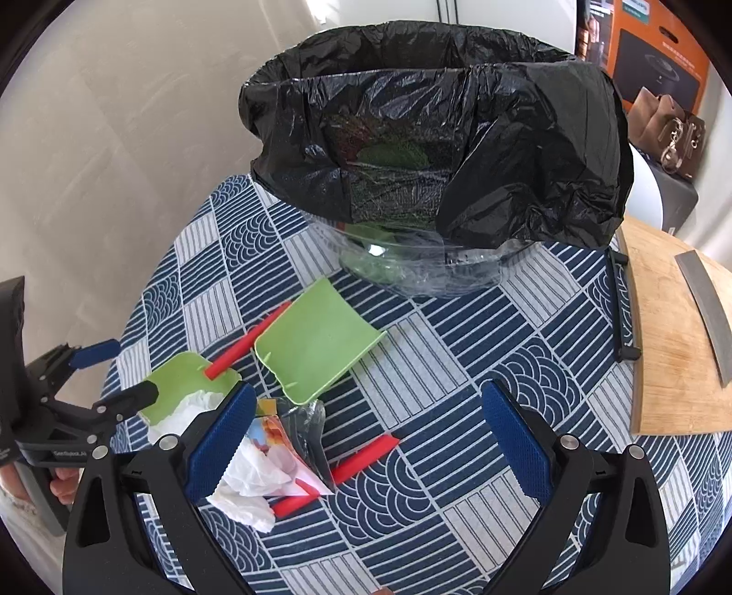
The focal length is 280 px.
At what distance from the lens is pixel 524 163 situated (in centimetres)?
8.4

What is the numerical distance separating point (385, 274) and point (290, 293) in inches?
4.41

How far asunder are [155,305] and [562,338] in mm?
468

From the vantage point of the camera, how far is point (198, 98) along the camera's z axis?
448 millimetres

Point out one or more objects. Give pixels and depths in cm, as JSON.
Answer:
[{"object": "nearby lined bin", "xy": [435, 151], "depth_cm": 8.6}, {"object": "worktop", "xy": [458, 366], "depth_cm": 20.7}]

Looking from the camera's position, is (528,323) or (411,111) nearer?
(411,111)

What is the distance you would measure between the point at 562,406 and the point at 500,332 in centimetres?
8.4

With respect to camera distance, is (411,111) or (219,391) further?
(219,391)

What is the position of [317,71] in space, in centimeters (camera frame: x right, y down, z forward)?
(-4.3, -21.1, 18.9)

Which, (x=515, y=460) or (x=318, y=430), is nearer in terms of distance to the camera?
(x=515, y=460)

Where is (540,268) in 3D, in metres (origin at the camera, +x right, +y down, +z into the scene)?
(0.167, -0.034, 0.230)

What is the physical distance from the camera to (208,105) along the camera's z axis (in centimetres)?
48.5

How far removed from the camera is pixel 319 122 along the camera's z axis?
9.2 cm

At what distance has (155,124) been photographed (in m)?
0.379

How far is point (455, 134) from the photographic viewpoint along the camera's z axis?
0.077 meters

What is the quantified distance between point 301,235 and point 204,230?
0.171 metres

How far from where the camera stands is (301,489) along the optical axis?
0.168 m

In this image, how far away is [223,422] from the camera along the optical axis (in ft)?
0.260
